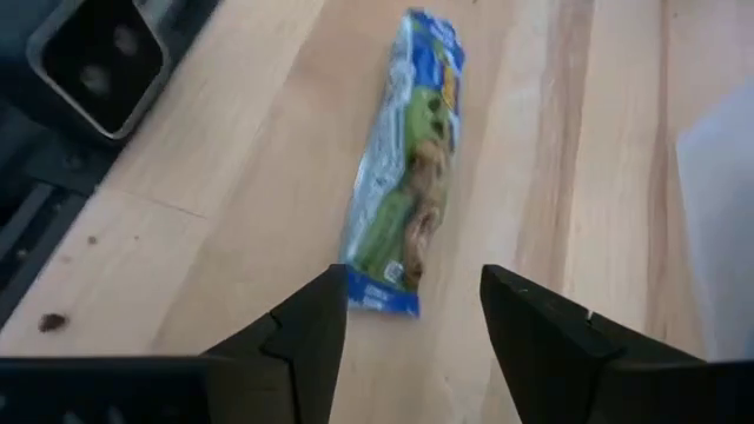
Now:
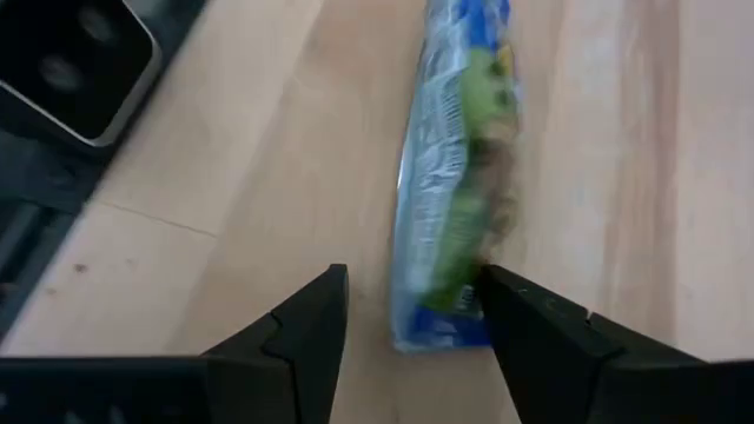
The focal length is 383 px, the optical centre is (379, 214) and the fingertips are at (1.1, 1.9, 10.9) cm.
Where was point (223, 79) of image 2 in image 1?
[220, 90]
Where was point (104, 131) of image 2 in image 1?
[121, 126]
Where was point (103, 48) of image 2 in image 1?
[125, 59]
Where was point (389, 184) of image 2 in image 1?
[350, 185]
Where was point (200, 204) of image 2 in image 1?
[198, 192]
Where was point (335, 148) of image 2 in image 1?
[311, 155]
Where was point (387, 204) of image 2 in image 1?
[347, 200]
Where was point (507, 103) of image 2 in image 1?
[442, 129]
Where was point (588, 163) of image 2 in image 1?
[509, 180]
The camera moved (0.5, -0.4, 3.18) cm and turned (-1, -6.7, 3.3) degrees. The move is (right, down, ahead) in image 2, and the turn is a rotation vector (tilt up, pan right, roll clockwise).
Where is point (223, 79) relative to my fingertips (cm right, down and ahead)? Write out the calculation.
Same point in image 1: (220, 90)
Lens distortion: small
Without the rotation = (220, 90) rotated by (1, 6.7, -3.3) degrees = (263, 96)
Shift in x = 263 - 223 = 40 px
Pixels from centre = 263 - 379 = -116 px
Depth = (focal length · move right - pixels from centre · move ahead) / shift = (383 · 0.5 - (-116) · 3.18) / 40 = (191.5 - (-368.88)) / 40 = 560.38 / 40 = 14.0 cm
Right of the camera = (x - centre x) · depth / focal length = (223 - 379) · 14.0 / 383 = -5.7 cm
Down from the camera = (y - centre y) · depth / focal length = (79 - 214) · 14.0 / 383 = -4.9 cm
From the fingertips = (right, down, depth) - fingertips = (-5.7, -4.9, 14.0) - (1.1, 1.9, 10.9) = (-6.8, -6.8, 3.1) cm
Would closing now pinch that exact spot? no
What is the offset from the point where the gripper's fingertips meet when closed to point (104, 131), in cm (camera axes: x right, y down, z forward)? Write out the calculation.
Same point in image 1: (121, 126)
Lens distortion: small
Without the rotation = (121, 126) rotated by (1, 6.7, -3.3) degrees = (176, 138)
Shift in x = 176 - 104 = 72 px
Pixels from centre = 176 - 379 = -203 px
Depth = (focal length · move right - pixels from centre · move ahead) / shift = (383 · 0.5 - (-203) · 3.18) / 72 = (191.5 - (-645.54)) / 72 = 837.04 / 72 = 11.6 cm
Right of the camera = (x - centre x) · depth / focal length = (104 - 379) · 11.6 / 383 = -8.3 cm
Down from the camera = (y - centre y) · depth / focal length = (131 - 214) · 11.6 / 383 = -2.5 cm
From the fingertips = (right, down, depth) - fingertips = (-8.3, -2.5, 11.6) - (1.1, 1.9, 10.9) = (-9.4, -4.4, 0.7) cm
Would closing now pinch that exact spot? no
